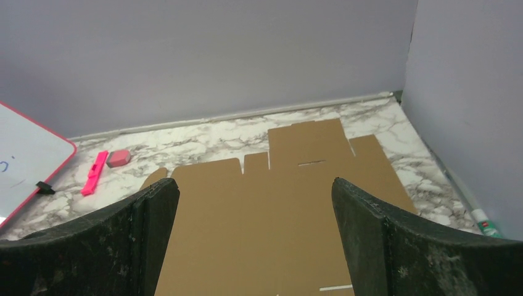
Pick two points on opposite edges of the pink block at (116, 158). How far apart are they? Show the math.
Real size ≈ 5.9 cm
Opposite edges: (107, 160), (130, 156)
Size in pixels = √((130 - 107)² + (160 - 156)²) = 23 px
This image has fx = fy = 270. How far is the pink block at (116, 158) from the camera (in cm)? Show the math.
Depth = focal length · real size / size in pixels = 270 · 5.9 / 23 = 69.3 cm
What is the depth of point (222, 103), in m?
0.767
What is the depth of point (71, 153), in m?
0.714
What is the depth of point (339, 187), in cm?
13.3
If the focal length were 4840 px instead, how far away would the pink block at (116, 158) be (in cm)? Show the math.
Depth = focal length · real size / size in pixels = 4840 · 5.9 / 23 = 1241.6 cm
